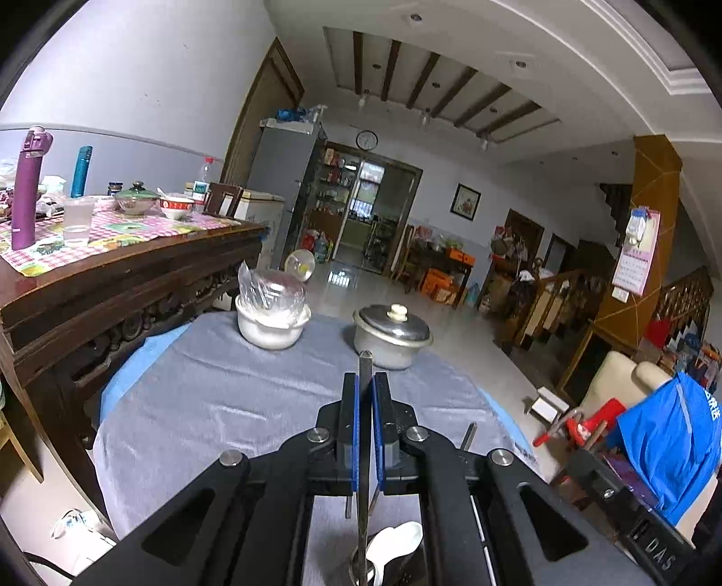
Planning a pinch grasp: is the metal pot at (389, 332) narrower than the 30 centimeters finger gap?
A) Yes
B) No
A

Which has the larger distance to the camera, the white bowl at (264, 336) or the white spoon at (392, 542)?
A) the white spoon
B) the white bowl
B

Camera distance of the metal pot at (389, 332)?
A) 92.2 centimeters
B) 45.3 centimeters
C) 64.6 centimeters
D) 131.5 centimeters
C

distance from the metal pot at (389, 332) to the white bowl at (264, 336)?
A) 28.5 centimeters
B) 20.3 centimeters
A

